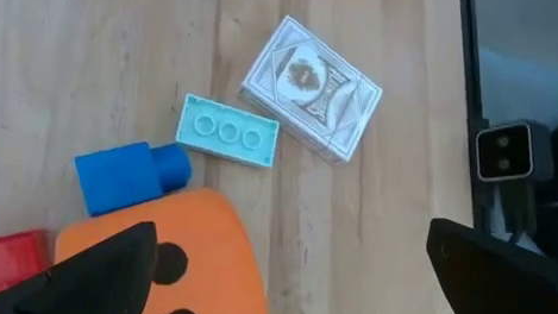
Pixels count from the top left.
measured depth of the point at (399,10) (meters) = 0.344
depth of the point at (248,173) (meters) = 0.259
the point at (149,199) distance from lens (meters) = 0.200
